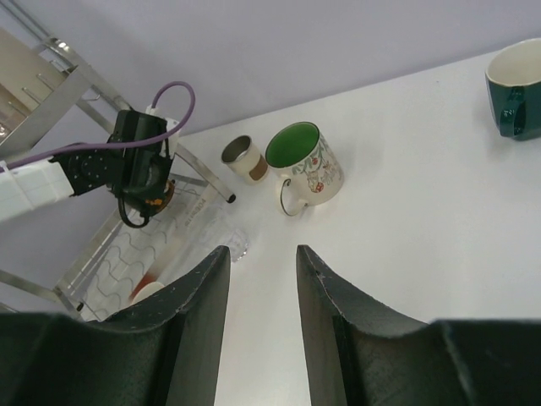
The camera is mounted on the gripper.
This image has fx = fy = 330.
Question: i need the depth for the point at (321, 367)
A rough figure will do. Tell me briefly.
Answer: About 82 millimeters.

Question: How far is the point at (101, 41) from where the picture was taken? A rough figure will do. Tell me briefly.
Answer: 823 millimeters, roughly.

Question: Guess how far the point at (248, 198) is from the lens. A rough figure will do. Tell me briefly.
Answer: 700 millimeters or so.

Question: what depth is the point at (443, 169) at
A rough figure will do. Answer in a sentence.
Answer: It's roughly 496 millimeters from the lens.

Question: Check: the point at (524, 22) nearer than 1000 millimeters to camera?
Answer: Yes

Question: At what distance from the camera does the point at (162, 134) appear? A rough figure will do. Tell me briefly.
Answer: 502 millimeters.

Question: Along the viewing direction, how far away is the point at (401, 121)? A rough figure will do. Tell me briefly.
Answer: Looks like 595 millimeters.

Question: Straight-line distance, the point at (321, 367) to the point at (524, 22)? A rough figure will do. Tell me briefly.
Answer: 698 millimeters

